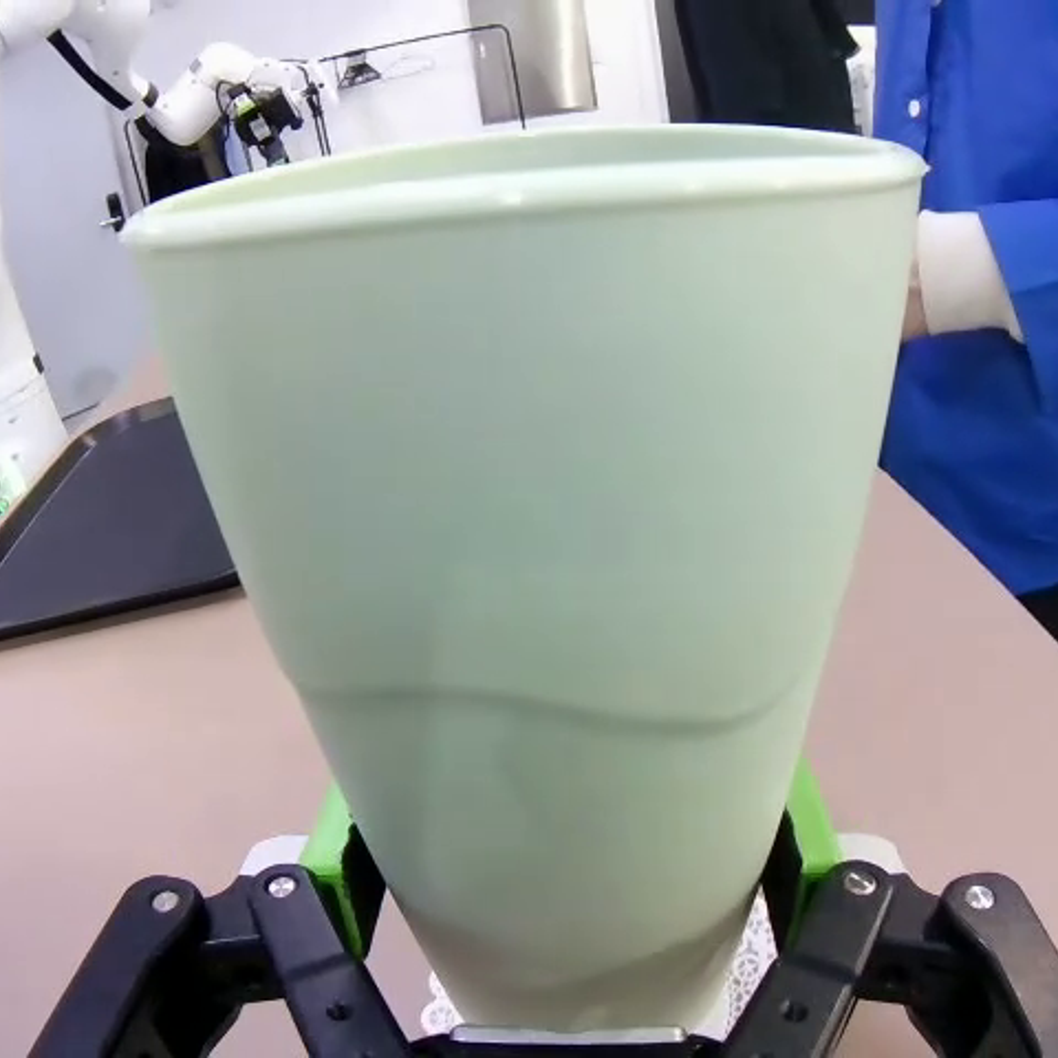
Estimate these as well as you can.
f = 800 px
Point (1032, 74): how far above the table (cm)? 19.3 cm.
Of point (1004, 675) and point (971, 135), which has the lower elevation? Point (1004, 675).
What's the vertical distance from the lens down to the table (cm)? 19.5 cm.
